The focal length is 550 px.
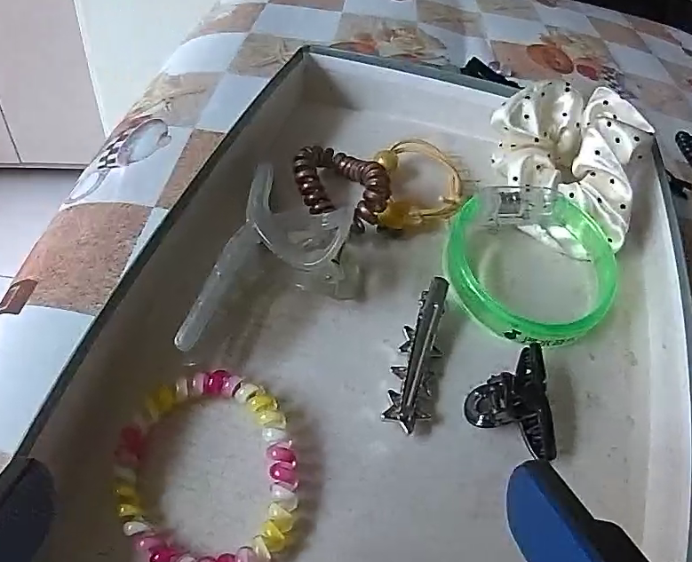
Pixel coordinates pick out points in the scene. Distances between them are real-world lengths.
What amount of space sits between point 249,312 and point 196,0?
1.894 ft

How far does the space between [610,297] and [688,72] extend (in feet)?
1.338

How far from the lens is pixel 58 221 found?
249mm

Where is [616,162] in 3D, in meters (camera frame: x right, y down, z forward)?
(0.128, -0.056, 0.232)

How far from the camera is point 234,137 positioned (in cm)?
24.0

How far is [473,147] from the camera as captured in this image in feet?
0.956

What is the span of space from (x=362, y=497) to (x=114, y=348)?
0.323 feet

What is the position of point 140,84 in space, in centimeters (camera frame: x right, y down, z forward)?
(-29.3, -29.2, 72.6)

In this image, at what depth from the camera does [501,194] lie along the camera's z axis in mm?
234

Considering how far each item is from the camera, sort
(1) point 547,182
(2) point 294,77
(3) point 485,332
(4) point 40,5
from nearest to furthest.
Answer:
1. (3) point 485,332
2. (1) point 547,182
3. (2) point 294,77
4. (4) point 40,5

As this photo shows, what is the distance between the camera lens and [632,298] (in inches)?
9.22

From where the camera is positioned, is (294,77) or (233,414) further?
(294,77)

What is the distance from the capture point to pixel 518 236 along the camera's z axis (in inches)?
9.81

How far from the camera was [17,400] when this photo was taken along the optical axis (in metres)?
0.180

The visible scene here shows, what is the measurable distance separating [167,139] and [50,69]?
75.8 cm

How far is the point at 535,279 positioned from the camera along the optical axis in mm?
233

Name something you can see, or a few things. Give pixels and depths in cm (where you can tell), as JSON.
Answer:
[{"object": "tray", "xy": [685, 320], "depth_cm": 19.0}, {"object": "pink-yellow coil bracelet", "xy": [207, 487]}]

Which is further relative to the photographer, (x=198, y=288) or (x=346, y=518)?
(x=198, y=288)
